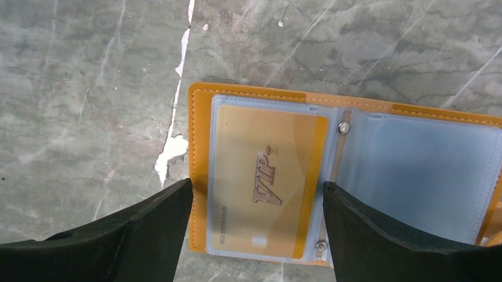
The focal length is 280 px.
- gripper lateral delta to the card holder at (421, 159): Right 8.4 cm
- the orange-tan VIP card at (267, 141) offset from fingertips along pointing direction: 1.2 cm
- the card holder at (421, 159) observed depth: 13.9 cm
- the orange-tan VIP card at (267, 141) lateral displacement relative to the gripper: Right 0.7 cm
